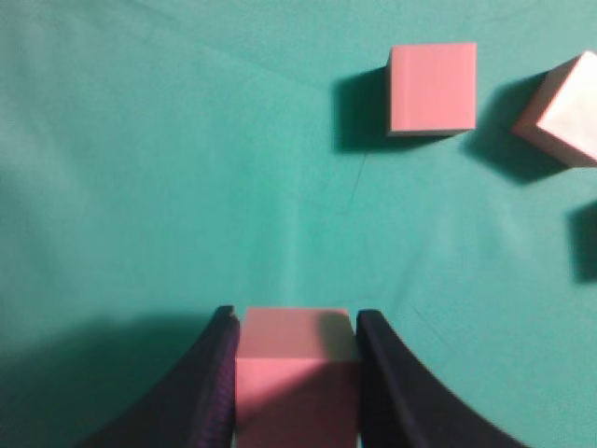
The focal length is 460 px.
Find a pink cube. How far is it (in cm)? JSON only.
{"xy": [297, 357], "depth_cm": 10.2}
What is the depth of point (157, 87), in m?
0.215
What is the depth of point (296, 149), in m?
0.207
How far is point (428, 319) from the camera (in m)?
0.203
